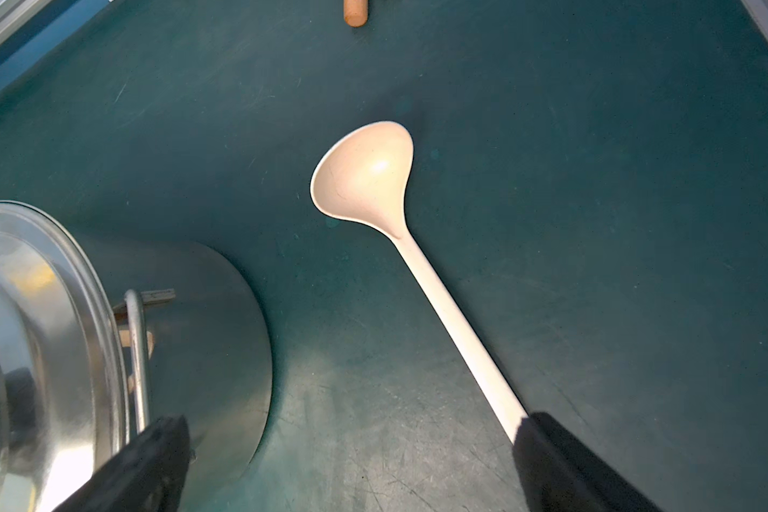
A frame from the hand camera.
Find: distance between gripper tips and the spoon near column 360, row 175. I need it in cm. ~23.3 cm
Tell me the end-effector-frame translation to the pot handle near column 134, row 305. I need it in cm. Left by 12.7 cm; down by 3.8 cm; forward by 10.9 cm
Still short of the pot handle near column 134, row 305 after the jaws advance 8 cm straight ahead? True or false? True
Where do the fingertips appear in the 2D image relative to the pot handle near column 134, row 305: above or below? Below
